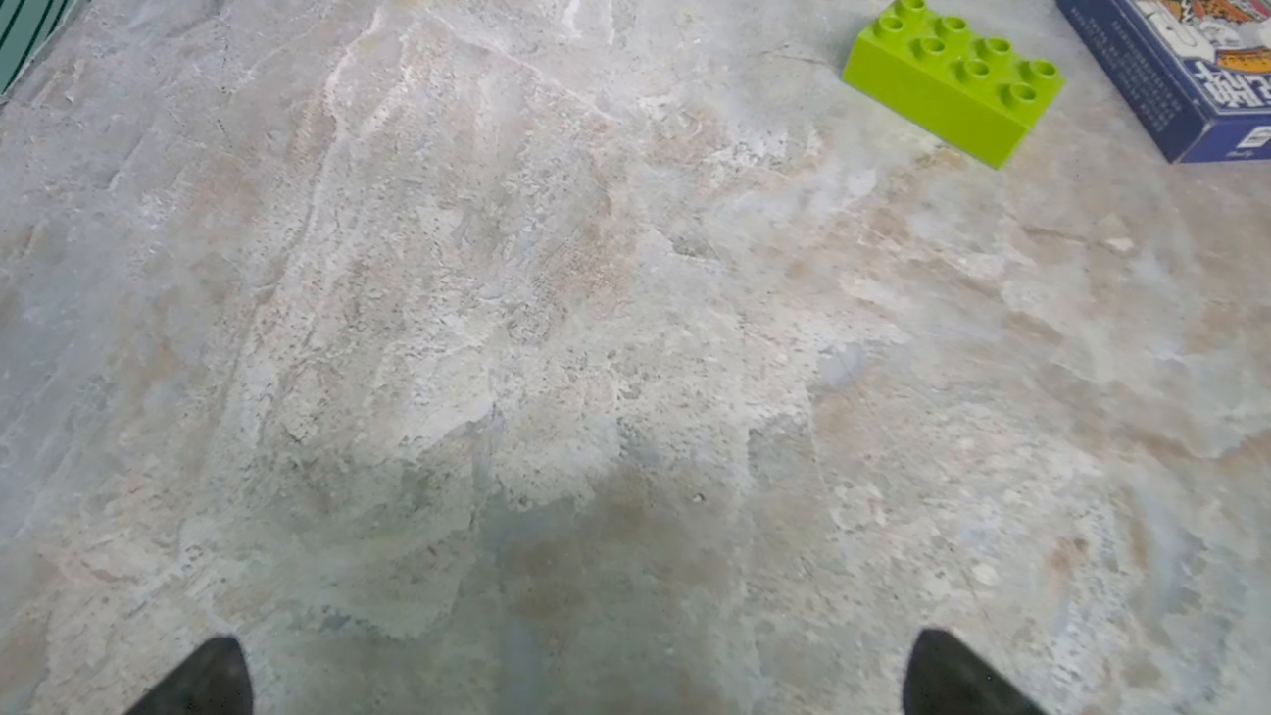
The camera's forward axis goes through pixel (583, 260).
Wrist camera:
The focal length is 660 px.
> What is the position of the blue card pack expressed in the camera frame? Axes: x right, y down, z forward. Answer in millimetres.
(227, -62, 228)
